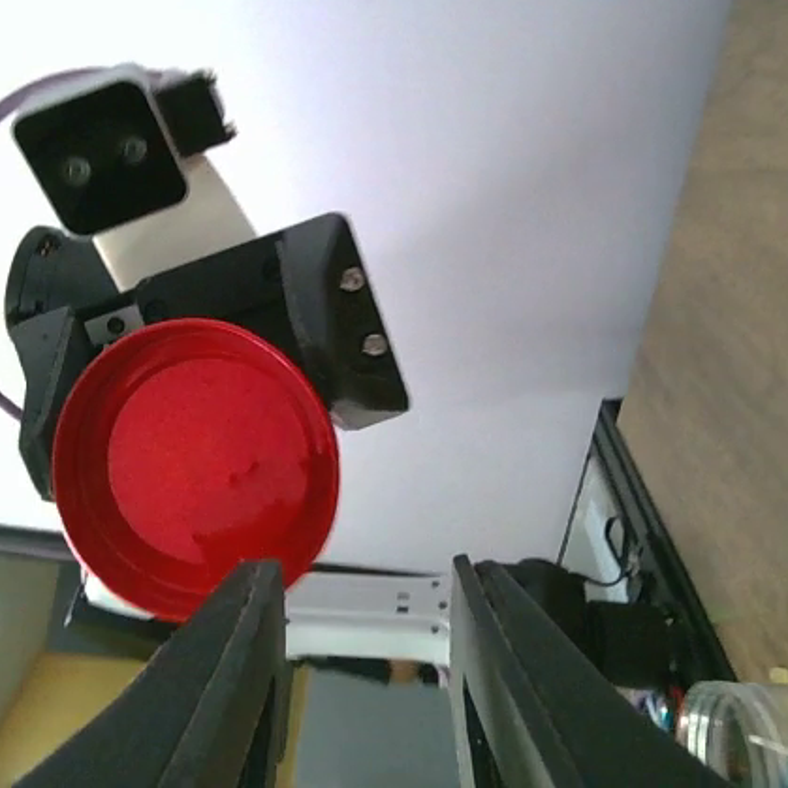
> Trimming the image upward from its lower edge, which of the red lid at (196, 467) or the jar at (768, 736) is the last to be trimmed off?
The red lid
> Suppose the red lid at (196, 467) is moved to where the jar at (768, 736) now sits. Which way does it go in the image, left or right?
Right
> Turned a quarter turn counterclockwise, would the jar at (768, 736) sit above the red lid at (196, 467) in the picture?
Yes
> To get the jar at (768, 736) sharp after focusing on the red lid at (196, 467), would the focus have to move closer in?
No
